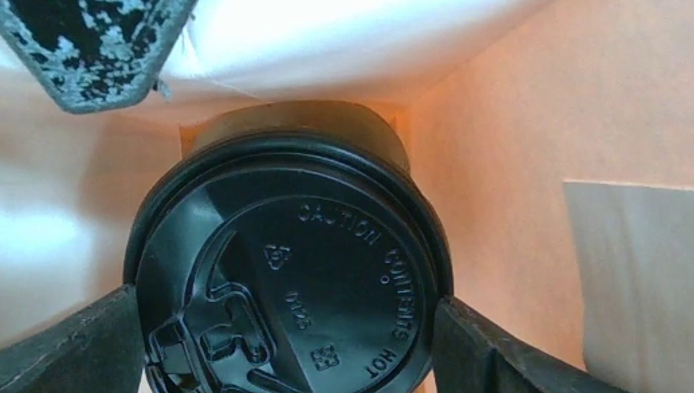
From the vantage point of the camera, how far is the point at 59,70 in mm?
73

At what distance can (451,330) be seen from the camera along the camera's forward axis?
122 millimetres

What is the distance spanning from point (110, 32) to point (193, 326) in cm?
8.7

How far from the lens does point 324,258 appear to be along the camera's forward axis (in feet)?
0.449

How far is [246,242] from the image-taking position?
0.137 m

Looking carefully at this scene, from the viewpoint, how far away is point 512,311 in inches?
5.86

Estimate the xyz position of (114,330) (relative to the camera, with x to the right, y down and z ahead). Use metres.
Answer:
(-0.050, 0.029, 0.119)

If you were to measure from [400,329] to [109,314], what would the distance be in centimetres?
6.7

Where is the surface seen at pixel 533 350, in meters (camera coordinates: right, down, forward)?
(0.033, 0.027, 0.101)

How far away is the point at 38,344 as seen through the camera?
9.8 cm

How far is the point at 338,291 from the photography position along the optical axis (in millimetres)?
138

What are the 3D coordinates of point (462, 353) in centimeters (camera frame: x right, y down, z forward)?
(2.3, 3.1, 11.4)

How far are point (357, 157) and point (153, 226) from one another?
0.052 meters

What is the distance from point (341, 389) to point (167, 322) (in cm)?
4.6

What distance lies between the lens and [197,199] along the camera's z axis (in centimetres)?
13.4

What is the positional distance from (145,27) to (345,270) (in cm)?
8.1

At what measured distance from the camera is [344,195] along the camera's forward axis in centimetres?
13.3
